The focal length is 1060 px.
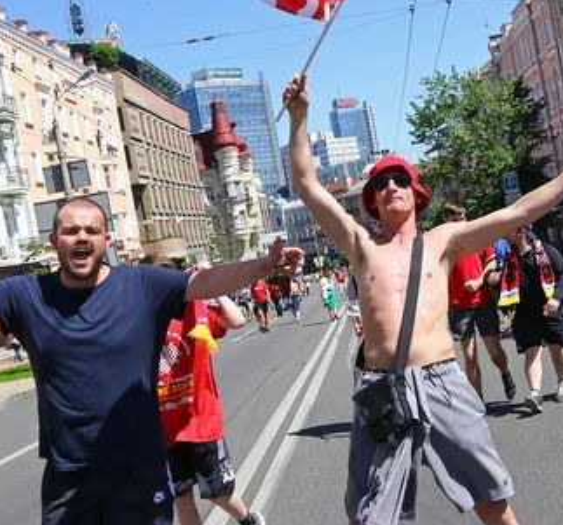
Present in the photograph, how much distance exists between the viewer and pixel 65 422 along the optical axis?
3.73m

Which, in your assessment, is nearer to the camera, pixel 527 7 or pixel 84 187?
pixel 84 187

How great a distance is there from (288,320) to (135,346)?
36.0 m

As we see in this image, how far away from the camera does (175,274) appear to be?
13.3 ft

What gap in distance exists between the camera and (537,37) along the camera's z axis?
57931 millimetres

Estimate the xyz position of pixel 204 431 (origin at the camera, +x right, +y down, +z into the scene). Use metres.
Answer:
(-0.39, 0.86, 5.39)

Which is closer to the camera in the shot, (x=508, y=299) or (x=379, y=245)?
(x=379, y=245)

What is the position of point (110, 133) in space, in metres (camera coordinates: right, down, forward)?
(-10.68, -8.06, 65.83)

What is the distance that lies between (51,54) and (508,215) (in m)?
54.5

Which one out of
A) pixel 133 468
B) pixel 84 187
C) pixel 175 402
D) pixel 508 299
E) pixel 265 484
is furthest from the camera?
pixel 84 187

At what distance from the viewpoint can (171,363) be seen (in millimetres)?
5341

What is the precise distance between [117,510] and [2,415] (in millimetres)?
14951

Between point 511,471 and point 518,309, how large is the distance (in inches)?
119

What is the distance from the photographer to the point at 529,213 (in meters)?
4.01

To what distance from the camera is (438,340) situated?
4.08 m

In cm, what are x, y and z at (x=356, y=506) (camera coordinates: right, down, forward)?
(28, 92, 400)

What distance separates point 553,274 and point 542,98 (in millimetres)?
47424

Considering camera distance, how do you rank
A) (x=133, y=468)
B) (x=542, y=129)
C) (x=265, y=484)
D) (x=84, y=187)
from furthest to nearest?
(x=542, y=129)
(x=84, y=187)
(x=265, y=484)
(x=133, y=468)

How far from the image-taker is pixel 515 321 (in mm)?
9794

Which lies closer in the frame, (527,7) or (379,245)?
(379,245)

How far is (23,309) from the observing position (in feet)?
12.5

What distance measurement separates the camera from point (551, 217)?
54915 mm

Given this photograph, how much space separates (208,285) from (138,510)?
2.81ft
